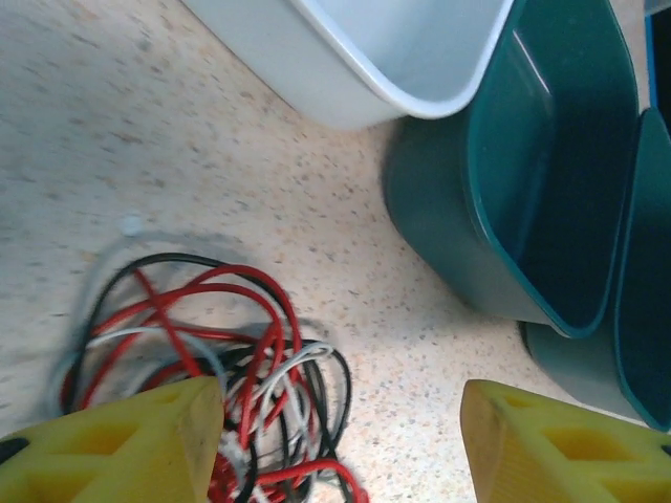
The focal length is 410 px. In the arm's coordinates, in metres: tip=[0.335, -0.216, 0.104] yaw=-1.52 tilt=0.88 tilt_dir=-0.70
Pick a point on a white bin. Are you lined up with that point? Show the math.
White bin: pixel (354, 63)
Spot straight below the gripper: (206, 359)
Offset right in the picture ≈ 0.024 m
Offset up in the picture ≈ 0.103 m
Picture right, in the arm's axes = (cos(yaw), sin(yaw)) = (cos(-1.52), sin(-1.52)) = (0.051, -0.999)
Picture up, in the arm's axes = (-sin(yaw), cos(yaw)) = (0.999, 0.051)
Move = offset right × picture right + offset up × picture up = 0.024 × (0.051, -0.999) + 0.103 × (0.999, 0.051) = (0.104, -0.019) m
New position = tip + move = (0.335, -0.216) + (0.104, -0.019) = (0.439, -0.235) m
Length of the move = √(0.104² + (-0.019)²) = 0.106 m
Lined up (within 0.02 m)? 0.106 ≥ 0.02, so no
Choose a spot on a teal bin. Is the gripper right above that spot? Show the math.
Teal bin: pixel (504, 191)
Spot straight below the gripper: (206, 359)
Offset right in the picture ≈ 0.222 m
Offset up in the picture ≈ 0.104 m
Picture right, in the arm's axes = (cos(yaw), sin(yaw)) = (cos(-1.52), sin(-1.52)) = (0.051, -0.999)
Picture up, in the arm's axes = (-sin(yaw), cos(yaw)) = (0.999, 0.051)
Move = offset right × picture right + offset up × picture up = 0.222 × (0.051, -0.999) + 0.104 × (0.999, 0.051) = (0.115, -0.216) m
New position = tip + move = (0.335, -0.216) + (0.115, -0.216) = (0.450, -0.432) m
Length of the move = √(0.115² + (-0.216)²) = 0.245 m
Lined up (within 0.02 m)? 0.245 ≥ 0.02, so no
